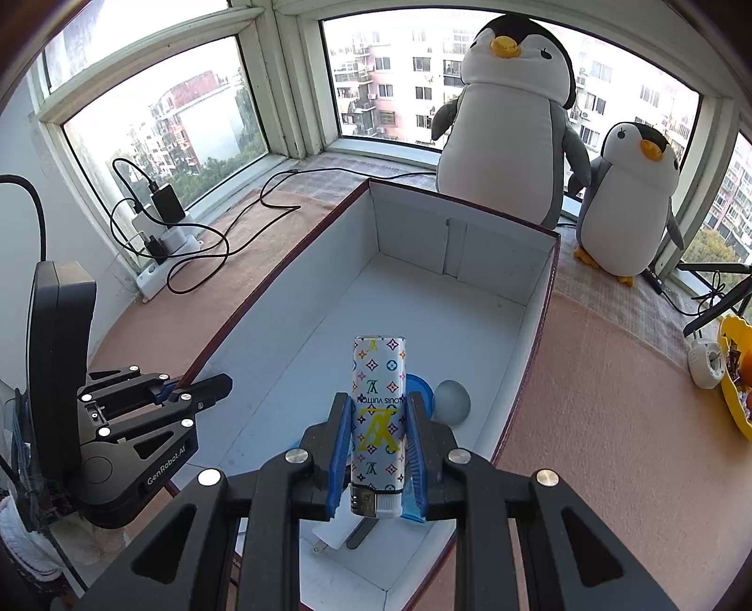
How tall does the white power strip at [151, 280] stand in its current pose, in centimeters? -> I'd say 2.9 cm.
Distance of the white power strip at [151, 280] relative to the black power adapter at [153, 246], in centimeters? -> approx 5.4 cm
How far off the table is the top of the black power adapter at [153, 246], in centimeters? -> It reaches 6.4 cm.
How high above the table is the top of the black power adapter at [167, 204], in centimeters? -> It reaches 11.6 cm.
